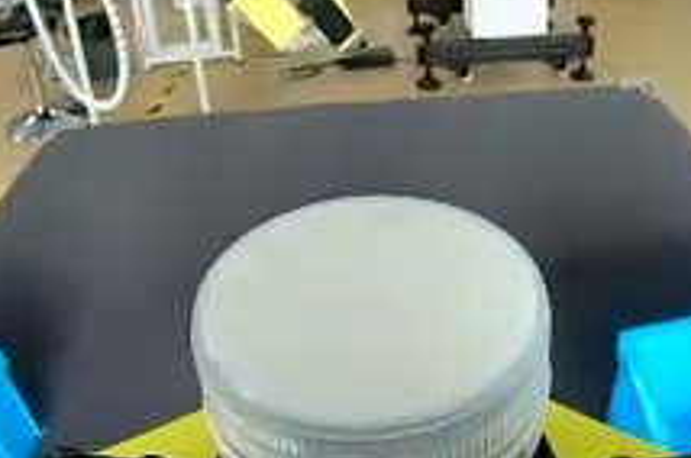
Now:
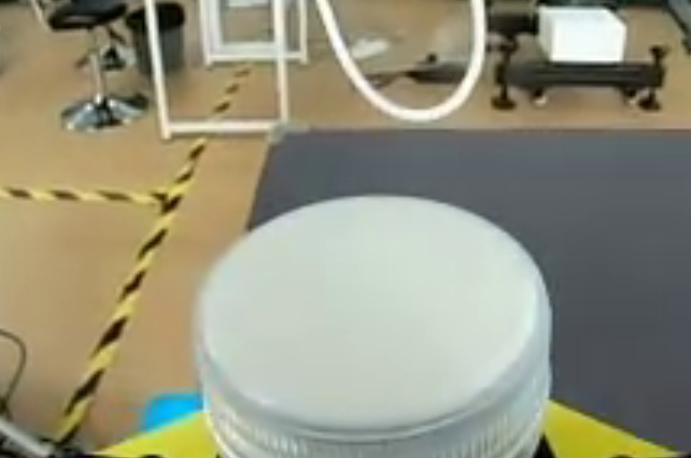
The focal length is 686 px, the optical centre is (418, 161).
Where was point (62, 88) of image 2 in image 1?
[9, 102]
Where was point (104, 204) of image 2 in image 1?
hidden
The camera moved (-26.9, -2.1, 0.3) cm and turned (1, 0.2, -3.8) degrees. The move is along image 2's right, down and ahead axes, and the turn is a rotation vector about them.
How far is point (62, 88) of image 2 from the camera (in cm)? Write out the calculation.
Same point in image 1: (9, 102)
Lens distortion: too large to triangulate
Depth by eye ≈ 259.4 cm
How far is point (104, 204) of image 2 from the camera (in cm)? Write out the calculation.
Same point in image 1: hidden, so can't triangulate
Depth by eye ≈ 189.7 cm
